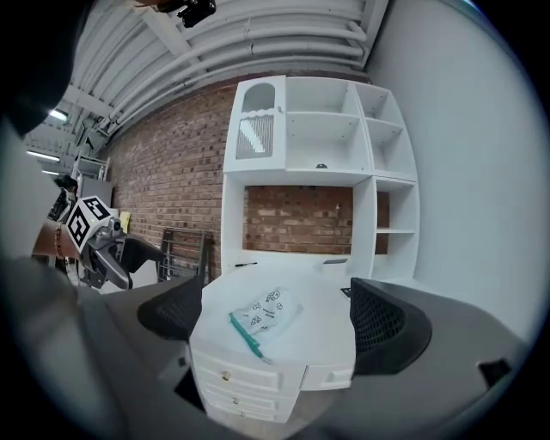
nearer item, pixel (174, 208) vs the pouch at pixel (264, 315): the pouch at pixel (264, 315)
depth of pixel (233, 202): 68.9 cm
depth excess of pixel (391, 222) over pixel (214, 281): 13.9 cm
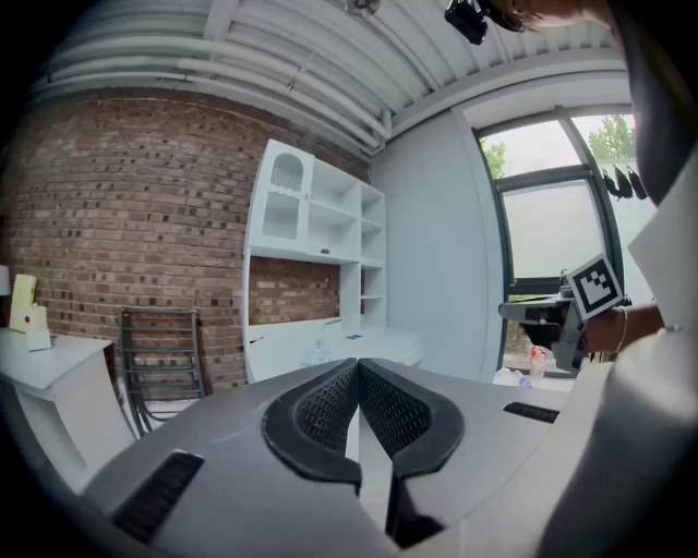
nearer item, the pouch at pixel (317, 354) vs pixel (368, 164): the pouch at pixel (317, 354)
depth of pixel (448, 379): 6.7 cm
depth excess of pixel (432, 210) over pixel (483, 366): 33.4 cm
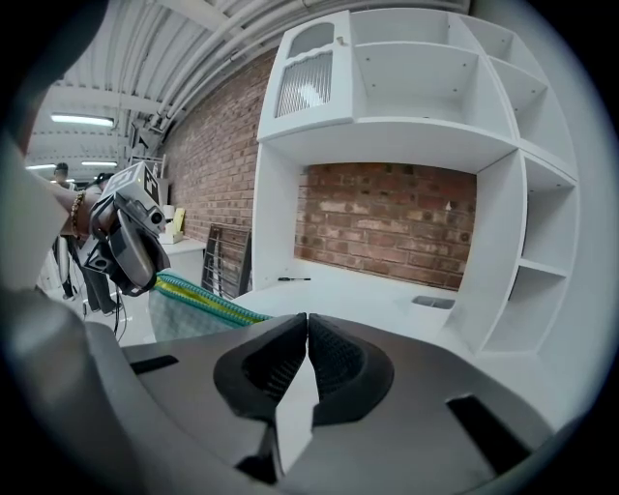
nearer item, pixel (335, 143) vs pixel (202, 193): pixel (335, 143)
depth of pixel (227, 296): 107.8 cm
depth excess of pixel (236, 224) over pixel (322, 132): 62.3 cm
